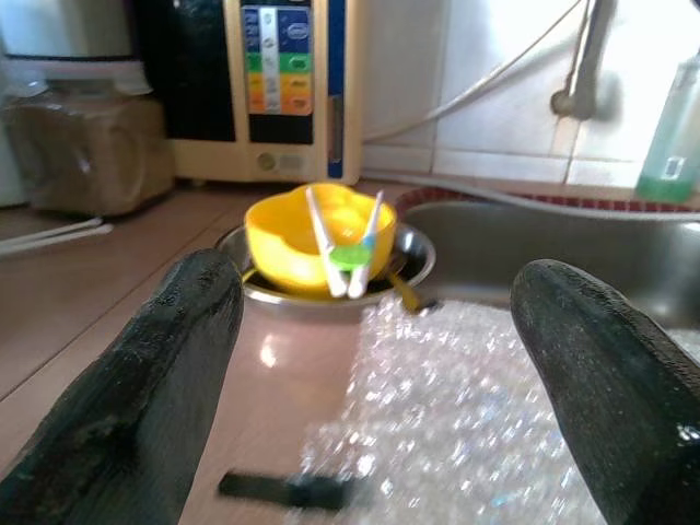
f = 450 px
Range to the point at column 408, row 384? 0.205 m
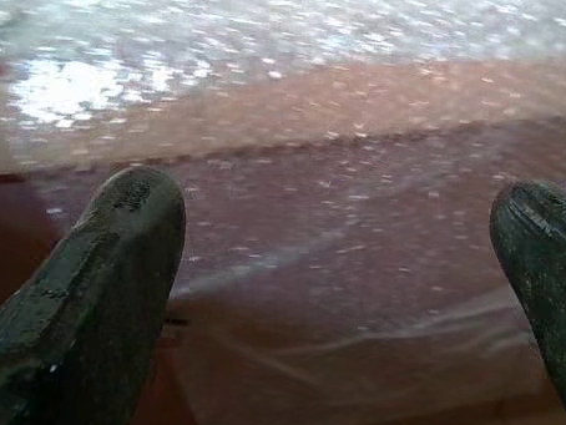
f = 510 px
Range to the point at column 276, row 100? 0.288 m
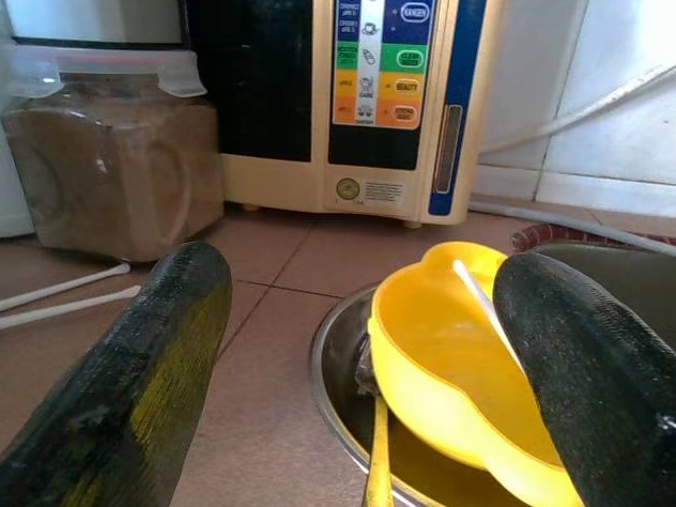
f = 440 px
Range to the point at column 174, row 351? 0.069 m
